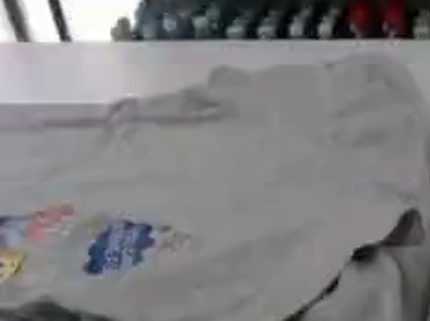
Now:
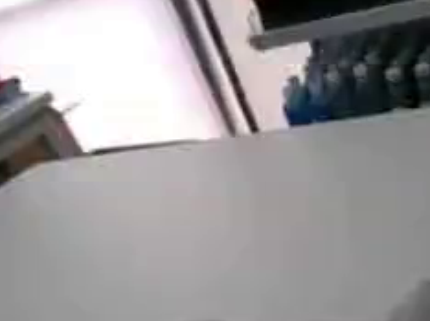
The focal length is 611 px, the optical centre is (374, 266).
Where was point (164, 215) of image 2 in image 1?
[8, 104]
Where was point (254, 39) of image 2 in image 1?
out of view
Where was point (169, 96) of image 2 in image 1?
out of view
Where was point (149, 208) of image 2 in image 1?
out of view
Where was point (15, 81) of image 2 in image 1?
out of view
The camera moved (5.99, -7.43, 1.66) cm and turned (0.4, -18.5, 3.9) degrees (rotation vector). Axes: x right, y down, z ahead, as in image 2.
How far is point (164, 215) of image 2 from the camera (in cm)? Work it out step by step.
Match in image 1: (8, 104)
Lens distortion: too large to triangulate
Depth ~ 60.5 cm
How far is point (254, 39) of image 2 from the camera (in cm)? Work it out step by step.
Match in image 1: out of view, so can't triangulate
Depth ~ 150.6 cm
